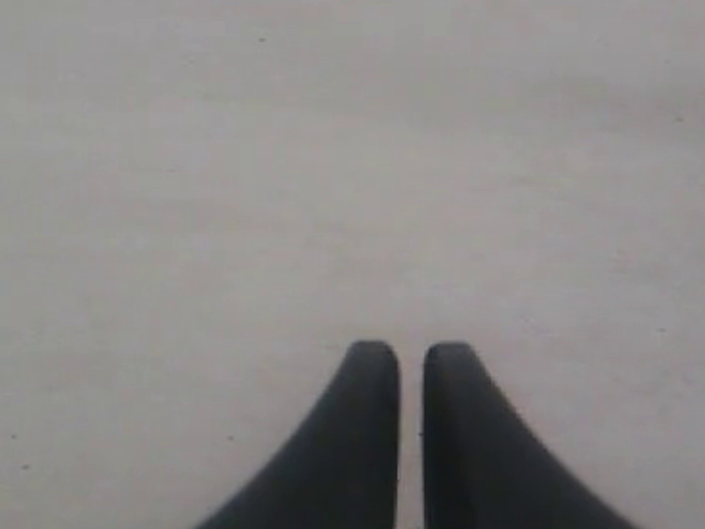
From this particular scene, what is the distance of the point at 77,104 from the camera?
0.471 m

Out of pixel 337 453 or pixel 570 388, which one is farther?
pixel 570 388

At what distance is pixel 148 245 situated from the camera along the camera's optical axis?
0.386 metres

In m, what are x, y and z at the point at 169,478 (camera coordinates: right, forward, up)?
(-0.055, 0.299, -0.065)

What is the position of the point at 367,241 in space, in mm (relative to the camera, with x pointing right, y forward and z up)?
(6, 388, 9)

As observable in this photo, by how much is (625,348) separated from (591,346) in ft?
0.040

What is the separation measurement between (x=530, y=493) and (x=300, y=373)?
25.3cm

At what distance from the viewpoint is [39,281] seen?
0.371m

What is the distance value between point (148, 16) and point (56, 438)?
298mm

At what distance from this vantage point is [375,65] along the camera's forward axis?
0.494 metres

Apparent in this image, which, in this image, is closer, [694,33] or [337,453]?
[337,453]

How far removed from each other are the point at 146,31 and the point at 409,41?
14.6 cm

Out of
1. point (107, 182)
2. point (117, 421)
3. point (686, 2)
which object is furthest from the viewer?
point (686, 2)

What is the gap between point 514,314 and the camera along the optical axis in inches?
13.99

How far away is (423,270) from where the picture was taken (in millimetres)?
375

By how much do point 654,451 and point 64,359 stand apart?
20.3 cm

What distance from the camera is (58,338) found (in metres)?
0.348

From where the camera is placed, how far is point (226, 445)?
1.011 feet

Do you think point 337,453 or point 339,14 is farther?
point 339,14

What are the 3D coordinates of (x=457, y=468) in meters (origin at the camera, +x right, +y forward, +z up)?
(0.009, 0.085, -0.018)

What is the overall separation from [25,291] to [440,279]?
15.7 centimetres

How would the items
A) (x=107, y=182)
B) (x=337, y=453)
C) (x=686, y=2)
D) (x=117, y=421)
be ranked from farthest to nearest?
(x=686, y=2)
(x=107, y=182)
(x=117, y=421)
(x=337, y=453)

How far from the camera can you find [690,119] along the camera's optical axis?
0.451 m
